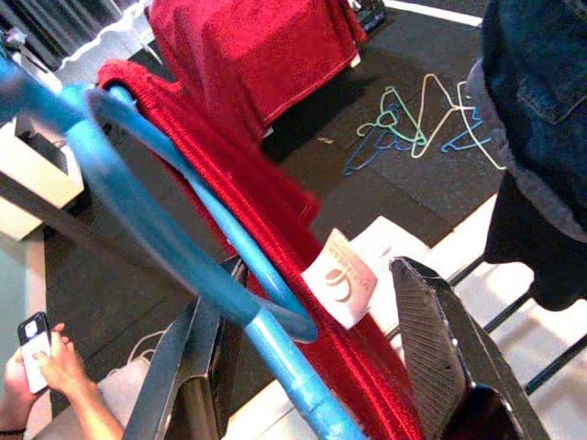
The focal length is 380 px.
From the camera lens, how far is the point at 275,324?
0.08 m

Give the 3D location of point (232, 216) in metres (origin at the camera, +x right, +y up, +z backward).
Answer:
(-0.019, 0.001, -0.108)

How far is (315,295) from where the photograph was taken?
119 millimetres

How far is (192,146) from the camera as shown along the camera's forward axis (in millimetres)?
107

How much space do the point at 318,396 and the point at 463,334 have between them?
3.1 centimetres

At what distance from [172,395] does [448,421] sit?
50 mm

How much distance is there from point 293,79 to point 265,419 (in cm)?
96.7

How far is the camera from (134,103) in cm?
10.3

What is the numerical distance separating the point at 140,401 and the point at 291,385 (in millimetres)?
27

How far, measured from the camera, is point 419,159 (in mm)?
1129

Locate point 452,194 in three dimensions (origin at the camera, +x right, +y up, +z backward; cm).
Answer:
(42.4, 6.8, -102.8)

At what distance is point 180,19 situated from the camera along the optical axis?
51.01 inches

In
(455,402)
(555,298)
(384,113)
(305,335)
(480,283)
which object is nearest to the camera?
(455,402)

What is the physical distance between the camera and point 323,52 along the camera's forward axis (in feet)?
3.90

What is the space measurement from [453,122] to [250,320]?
1228 mm

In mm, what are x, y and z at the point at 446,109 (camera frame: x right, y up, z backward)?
(474, 351, -1197)

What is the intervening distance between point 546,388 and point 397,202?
55.4 cm

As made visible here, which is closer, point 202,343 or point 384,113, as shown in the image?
point 202,343

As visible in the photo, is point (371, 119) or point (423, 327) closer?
point (423, 327)

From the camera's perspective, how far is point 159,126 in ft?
0.34

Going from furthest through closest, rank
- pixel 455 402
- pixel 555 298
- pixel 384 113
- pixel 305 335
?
pixel 384 113 > pixel 555 298 > pixel 305 335 > pixel 455 402

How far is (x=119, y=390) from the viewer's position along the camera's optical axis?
733mm

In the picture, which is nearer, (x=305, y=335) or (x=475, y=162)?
(x=305, y=335)
